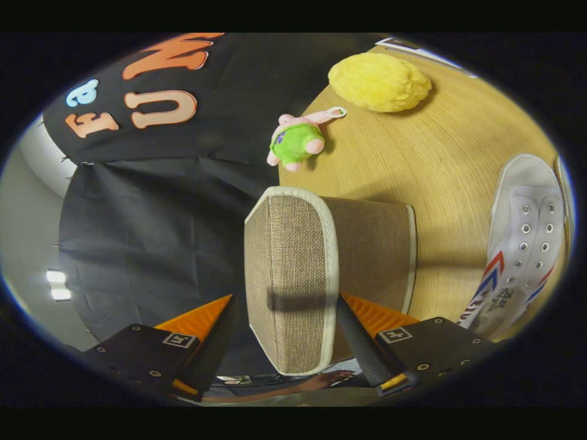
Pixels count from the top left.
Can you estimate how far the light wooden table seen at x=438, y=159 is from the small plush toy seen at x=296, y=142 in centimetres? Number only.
28.6
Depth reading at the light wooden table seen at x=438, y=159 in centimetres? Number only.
19.2
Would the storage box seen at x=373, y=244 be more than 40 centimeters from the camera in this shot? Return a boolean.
False
